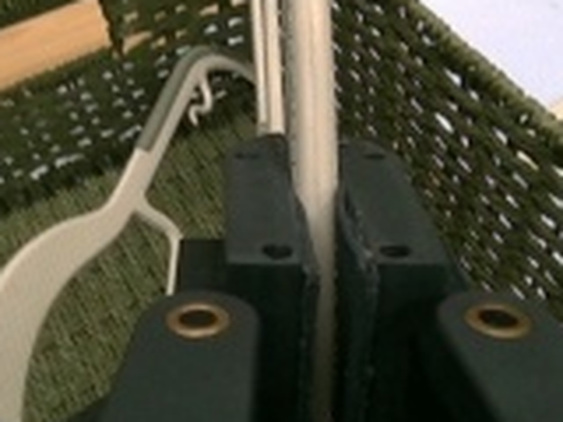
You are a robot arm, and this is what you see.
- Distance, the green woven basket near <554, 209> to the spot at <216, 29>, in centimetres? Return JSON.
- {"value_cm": 18.7}
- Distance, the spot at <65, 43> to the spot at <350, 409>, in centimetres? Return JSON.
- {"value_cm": 42.6}
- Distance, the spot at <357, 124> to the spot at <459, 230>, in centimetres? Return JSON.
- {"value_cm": 7.1}
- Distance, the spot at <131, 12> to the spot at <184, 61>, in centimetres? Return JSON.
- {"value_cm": 3.2}
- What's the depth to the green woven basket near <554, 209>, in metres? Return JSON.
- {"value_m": 0.249}
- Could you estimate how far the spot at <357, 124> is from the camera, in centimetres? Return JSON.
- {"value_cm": 34.9}
